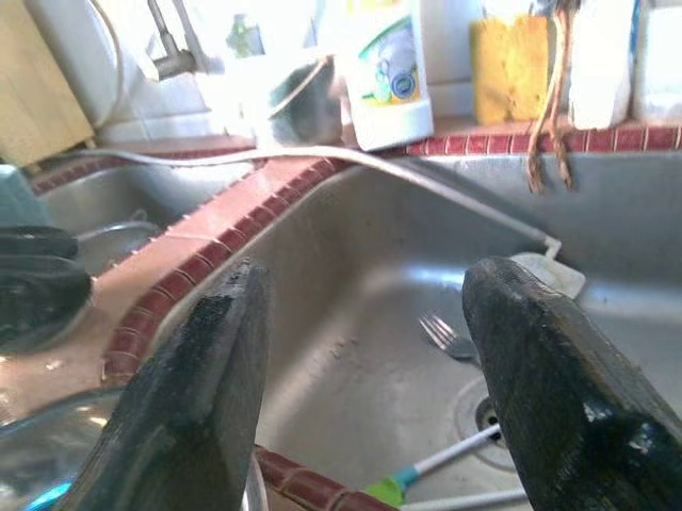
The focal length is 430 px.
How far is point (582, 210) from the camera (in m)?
0.372
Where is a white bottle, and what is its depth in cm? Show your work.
Position in the image: (391, 114)
Edge pixels: (346, 77), (424, 68)
Span in pixels = √((424 - 346)² + (77 - 68)²) = 79 px
Real span ≈ 7.2 cm
Distance from the camera = focal length × real span / span in pixels = 430 × 7.2 / 79 = 39.2 cm
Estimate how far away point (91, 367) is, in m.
0.230
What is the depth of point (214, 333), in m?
0.068
